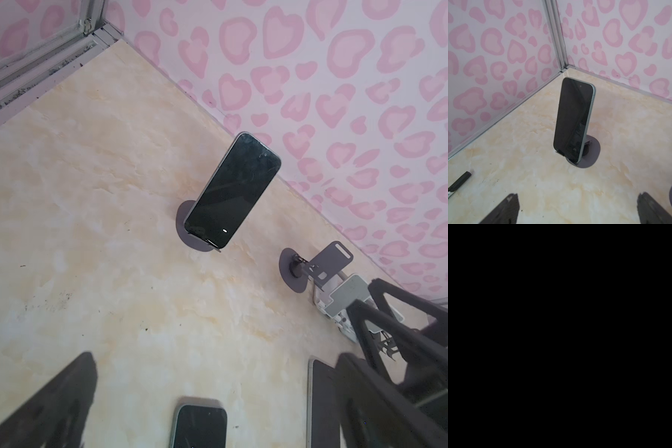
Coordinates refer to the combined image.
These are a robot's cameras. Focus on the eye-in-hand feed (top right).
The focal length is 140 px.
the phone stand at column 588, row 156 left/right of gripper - Right
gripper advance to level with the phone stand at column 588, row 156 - 20 cm
